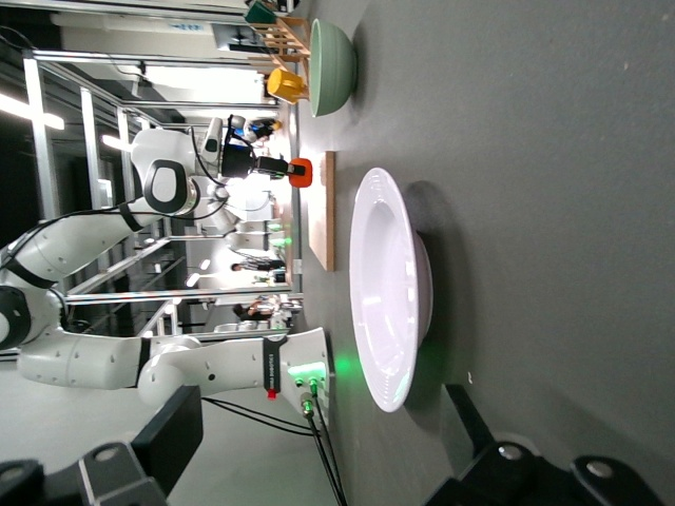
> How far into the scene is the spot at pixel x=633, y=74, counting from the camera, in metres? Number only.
0.149
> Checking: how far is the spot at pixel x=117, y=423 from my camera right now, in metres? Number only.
1.048
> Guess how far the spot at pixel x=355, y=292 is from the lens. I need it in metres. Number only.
0.476
